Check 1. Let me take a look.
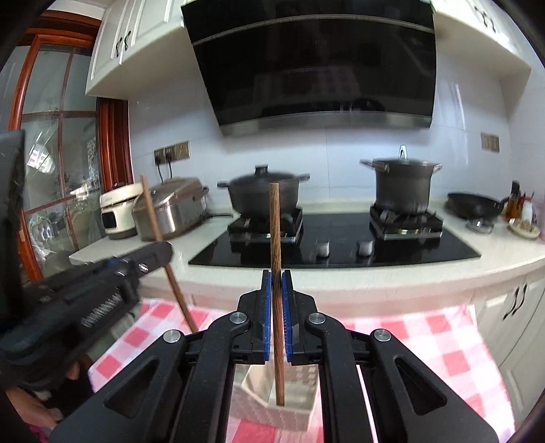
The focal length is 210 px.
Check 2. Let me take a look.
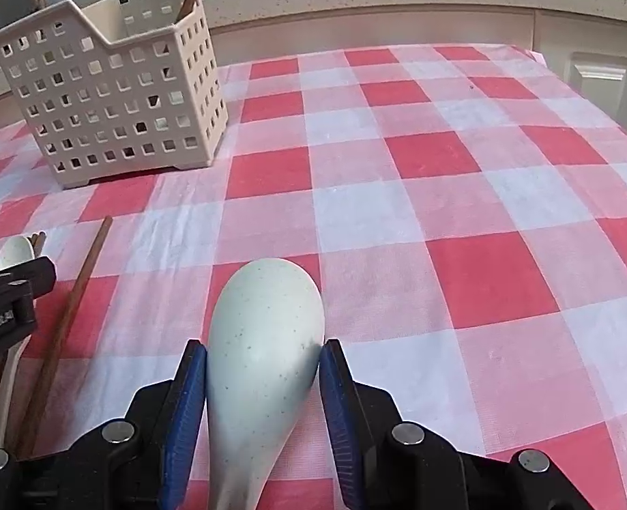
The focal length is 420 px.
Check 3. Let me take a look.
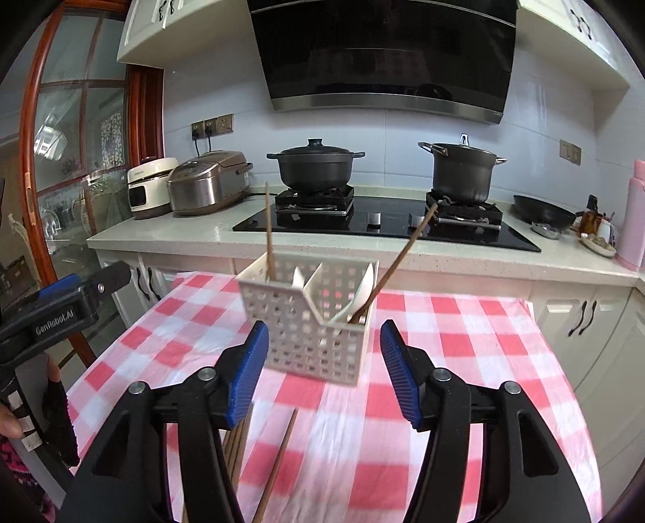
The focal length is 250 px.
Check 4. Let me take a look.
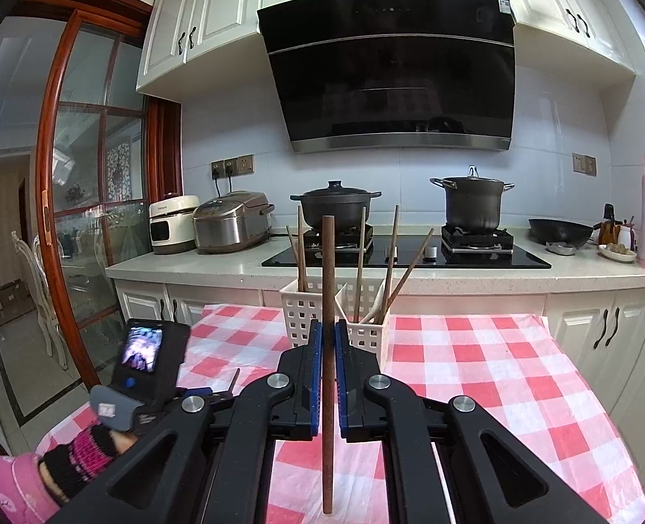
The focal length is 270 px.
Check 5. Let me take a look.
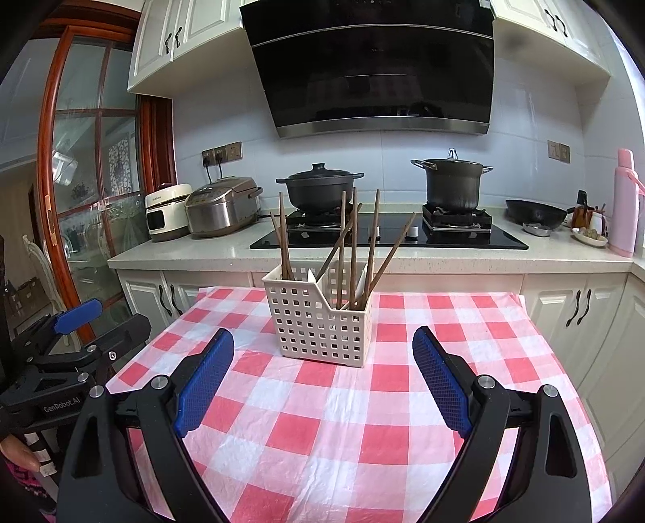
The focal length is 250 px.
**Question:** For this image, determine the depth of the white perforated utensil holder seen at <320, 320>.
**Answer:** 34.6 cm

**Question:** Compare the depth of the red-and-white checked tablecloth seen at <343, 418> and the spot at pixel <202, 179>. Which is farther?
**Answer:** The spot at pixel <202, 179>

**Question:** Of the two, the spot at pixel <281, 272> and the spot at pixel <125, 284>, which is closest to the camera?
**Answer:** The spot at pixel <281, 272>

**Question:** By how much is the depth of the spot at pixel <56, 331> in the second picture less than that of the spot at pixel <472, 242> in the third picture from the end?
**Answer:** 30.2 cm

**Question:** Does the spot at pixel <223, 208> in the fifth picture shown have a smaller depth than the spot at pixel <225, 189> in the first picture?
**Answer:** Yes

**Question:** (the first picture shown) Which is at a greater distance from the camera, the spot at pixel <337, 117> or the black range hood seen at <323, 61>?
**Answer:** The spot at pixel <337, 117>

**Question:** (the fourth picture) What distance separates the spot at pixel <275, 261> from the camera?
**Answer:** 76.3 cm

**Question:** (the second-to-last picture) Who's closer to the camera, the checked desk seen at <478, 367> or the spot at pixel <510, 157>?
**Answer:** The checked desk seen at <478, 367>

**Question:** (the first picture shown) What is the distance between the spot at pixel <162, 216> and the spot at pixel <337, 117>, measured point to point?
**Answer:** 76.3 cm

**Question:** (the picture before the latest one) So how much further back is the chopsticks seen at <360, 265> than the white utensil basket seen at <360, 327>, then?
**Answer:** 6.5 cm

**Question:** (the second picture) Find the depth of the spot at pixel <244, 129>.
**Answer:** 33.7 cm

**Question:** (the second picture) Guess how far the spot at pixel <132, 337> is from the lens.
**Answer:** 18.9 cm

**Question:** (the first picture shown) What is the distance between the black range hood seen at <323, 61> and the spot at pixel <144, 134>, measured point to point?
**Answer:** 106.7 cm

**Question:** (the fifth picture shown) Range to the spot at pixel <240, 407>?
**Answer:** 29.8 cm

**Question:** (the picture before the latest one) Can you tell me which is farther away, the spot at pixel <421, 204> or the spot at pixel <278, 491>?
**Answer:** The spot at pixel <421, 204>

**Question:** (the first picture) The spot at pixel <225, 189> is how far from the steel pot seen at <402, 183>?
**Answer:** 79.1 cm

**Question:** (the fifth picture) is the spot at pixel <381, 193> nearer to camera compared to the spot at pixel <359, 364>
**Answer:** No

